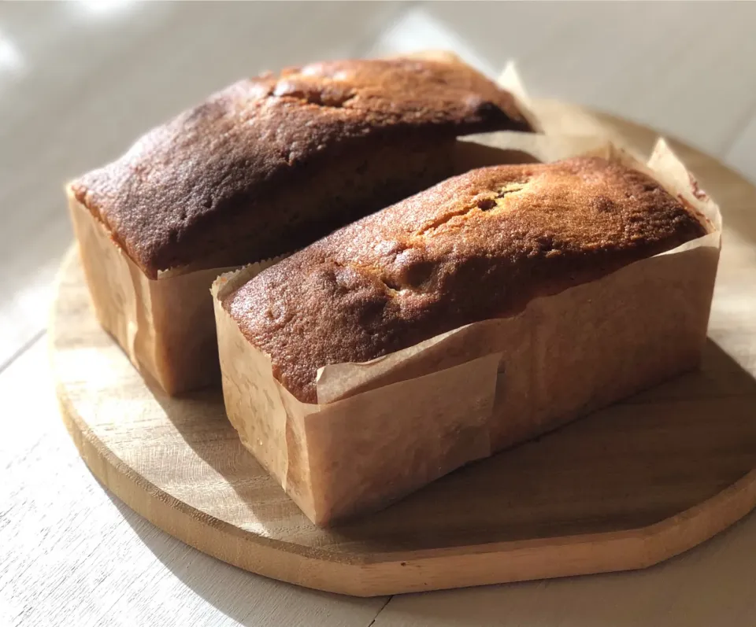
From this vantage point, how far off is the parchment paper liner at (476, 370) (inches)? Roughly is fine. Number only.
20
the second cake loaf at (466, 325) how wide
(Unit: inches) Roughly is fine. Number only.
4
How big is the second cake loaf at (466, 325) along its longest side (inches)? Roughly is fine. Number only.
7
